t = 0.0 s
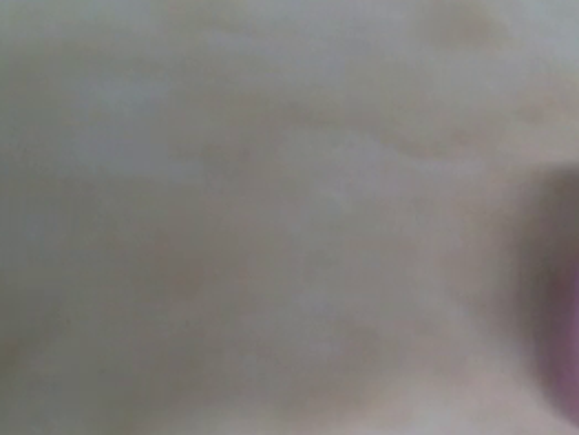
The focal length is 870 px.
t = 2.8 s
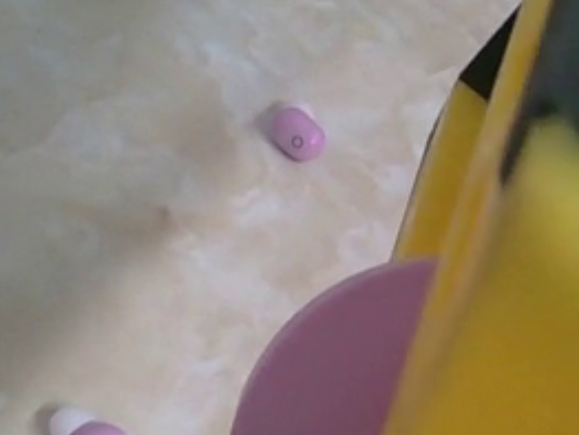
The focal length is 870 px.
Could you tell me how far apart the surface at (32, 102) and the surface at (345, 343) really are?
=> 264 millimetres
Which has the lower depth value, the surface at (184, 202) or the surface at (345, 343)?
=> the surface at (345, 343)
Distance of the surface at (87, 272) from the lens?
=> 281 millimetres
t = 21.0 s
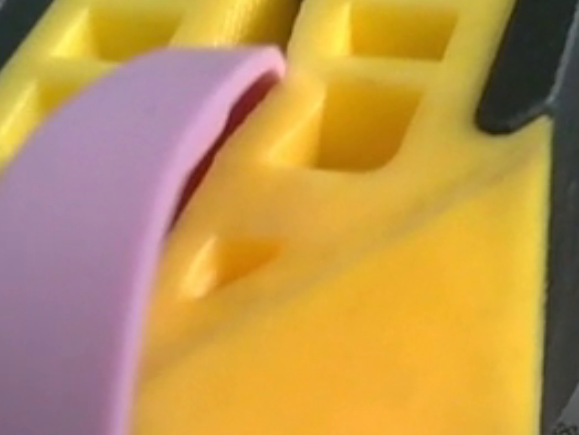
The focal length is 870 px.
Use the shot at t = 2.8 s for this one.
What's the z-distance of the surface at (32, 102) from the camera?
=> 315 millimetres
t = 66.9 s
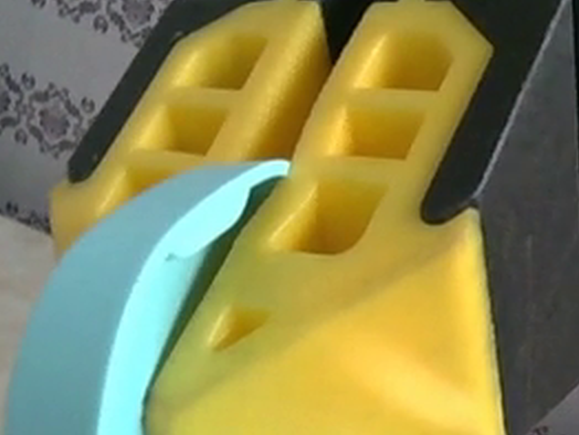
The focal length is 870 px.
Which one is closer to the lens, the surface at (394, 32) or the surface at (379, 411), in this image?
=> the surface at (379, 411)
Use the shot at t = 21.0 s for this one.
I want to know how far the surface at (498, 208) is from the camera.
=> 65 millimetres
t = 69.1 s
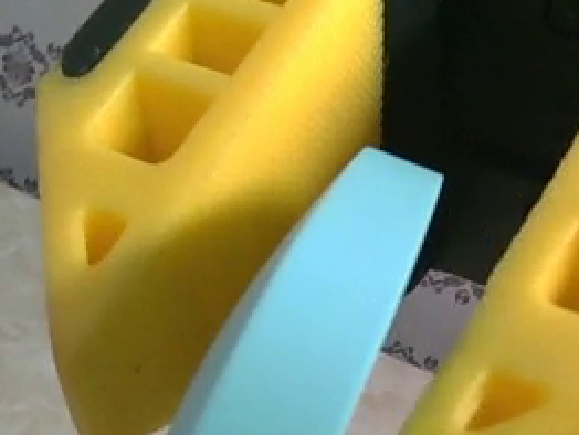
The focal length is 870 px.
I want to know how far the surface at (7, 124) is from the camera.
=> 877 millimetres
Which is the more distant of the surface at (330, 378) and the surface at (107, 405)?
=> the surface at (107, 405)
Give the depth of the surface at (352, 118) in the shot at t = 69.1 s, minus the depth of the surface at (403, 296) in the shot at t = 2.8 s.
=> 42 millimetres
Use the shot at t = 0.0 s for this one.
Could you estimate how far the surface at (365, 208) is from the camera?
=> 212 millimetres
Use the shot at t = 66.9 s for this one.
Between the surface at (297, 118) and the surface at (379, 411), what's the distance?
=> 41 millimetres
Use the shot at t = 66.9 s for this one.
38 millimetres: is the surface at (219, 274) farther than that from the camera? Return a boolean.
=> true
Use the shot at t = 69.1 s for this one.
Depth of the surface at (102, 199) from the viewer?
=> 89 millimetres
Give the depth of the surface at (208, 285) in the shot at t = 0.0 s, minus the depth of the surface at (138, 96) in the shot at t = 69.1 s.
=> 101 millimetres
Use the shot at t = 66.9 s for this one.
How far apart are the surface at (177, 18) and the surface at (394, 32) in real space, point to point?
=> 35 millimetres
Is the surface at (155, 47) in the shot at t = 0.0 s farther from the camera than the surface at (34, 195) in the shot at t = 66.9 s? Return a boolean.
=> false
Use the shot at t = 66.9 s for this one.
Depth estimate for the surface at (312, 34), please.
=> 116 millimetres
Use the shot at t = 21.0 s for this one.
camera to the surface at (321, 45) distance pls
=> 79 millimetres
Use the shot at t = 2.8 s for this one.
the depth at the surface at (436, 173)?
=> 113 millimetres
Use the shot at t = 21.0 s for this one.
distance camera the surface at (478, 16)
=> 78 millimetres
